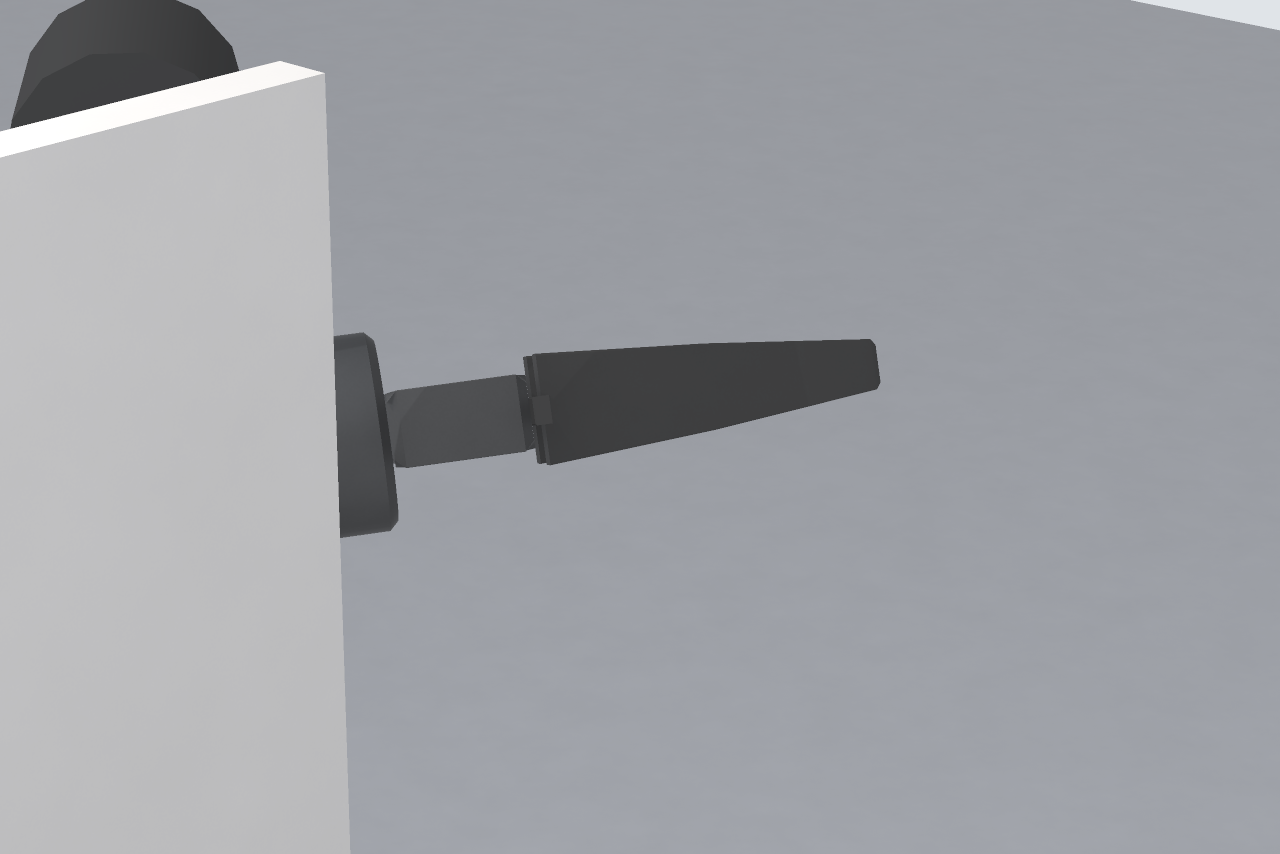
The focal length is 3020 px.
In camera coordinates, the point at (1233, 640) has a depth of 10 feet.
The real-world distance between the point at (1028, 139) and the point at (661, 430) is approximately 13 feet.
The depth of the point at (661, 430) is 3 feet.
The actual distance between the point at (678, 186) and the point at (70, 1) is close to 5 feet.
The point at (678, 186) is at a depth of 15 feet.
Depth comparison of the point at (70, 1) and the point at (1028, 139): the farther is the point at (70, 1).
